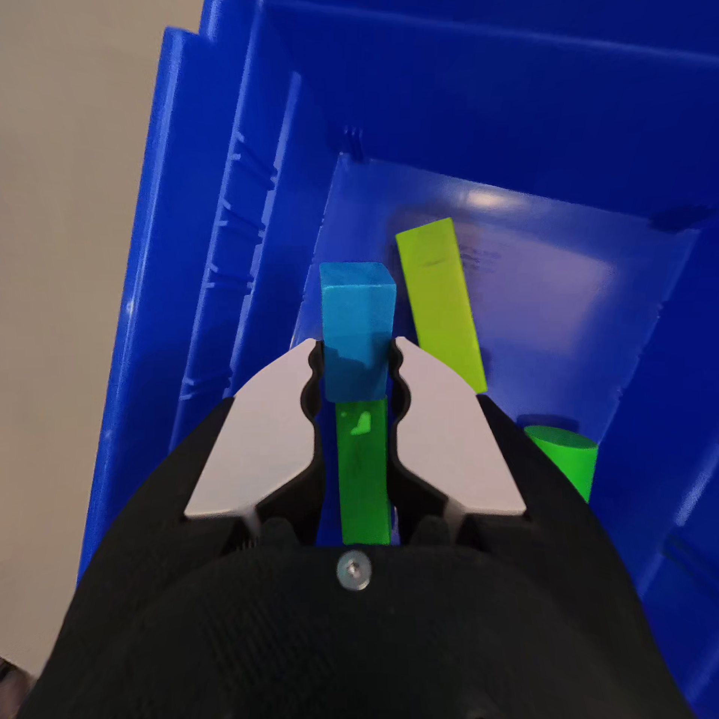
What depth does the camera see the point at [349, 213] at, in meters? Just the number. 0.174
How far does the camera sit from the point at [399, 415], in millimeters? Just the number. 100
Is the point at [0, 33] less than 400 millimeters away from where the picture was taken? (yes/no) Yes
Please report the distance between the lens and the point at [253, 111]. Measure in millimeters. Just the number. 110
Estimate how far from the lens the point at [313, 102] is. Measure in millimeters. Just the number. 136
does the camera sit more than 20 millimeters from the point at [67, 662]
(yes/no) Yes
